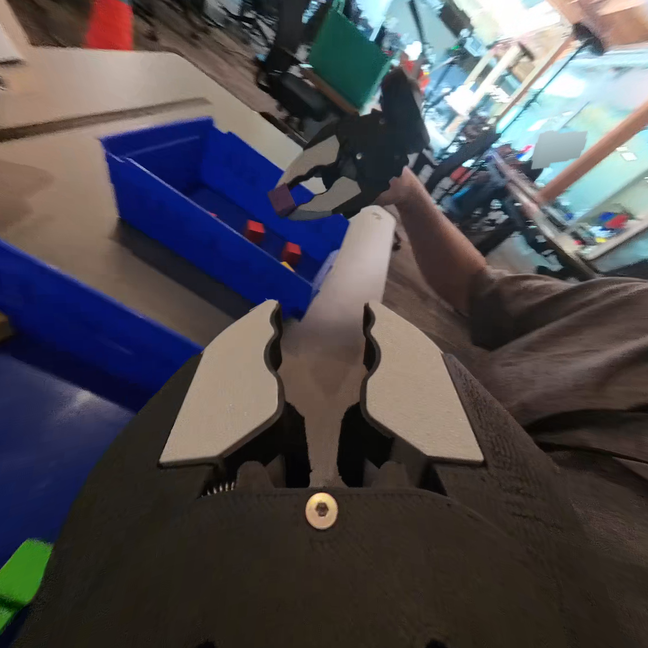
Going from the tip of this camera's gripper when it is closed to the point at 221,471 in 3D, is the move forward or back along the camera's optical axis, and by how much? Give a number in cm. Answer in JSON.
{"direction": "back", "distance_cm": 8.1}

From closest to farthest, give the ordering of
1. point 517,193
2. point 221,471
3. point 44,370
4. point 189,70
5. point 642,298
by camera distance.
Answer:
point 221,471 < point 44,370 < point 642,298 < point 189,70 < point 517,193

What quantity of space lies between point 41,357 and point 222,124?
651 mm

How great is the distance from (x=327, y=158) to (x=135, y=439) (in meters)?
0.333

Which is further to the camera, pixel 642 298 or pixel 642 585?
pixel 642 298

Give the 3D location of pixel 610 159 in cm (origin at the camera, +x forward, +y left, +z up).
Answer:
(362.0, -381.3, 219.5)

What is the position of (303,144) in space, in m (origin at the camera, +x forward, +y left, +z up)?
(1.753, 0.129, 1.156)

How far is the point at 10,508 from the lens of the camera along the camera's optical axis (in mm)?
194

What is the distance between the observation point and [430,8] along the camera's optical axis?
3.647 metres

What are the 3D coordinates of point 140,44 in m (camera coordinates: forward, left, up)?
(2.144, 1.447, 2.203)

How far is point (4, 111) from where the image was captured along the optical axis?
368 millimetres

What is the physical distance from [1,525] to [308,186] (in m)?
0.730

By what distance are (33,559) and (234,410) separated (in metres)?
0.224

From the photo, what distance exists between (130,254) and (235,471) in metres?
0.384

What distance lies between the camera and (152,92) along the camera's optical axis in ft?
1.886

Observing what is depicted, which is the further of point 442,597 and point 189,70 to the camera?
point 189,70

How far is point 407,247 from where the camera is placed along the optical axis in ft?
8.606

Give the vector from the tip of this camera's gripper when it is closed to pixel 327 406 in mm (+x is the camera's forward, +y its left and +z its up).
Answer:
(230, -6, -123)

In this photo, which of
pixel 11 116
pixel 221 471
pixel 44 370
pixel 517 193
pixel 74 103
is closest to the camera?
pixel 221 471

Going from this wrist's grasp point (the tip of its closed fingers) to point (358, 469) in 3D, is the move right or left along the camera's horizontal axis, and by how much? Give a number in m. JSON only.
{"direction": "right", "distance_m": 0.042}

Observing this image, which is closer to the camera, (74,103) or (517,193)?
(74,103)

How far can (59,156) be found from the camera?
1.230 feet

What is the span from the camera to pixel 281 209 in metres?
0.315

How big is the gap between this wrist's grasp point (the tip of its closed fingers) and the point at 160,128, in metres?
0.391

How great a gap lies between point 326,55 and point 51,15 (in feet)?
6.056

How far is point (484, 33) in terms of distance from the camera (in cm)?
441.5

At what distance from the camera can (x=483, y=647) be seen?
0.036m
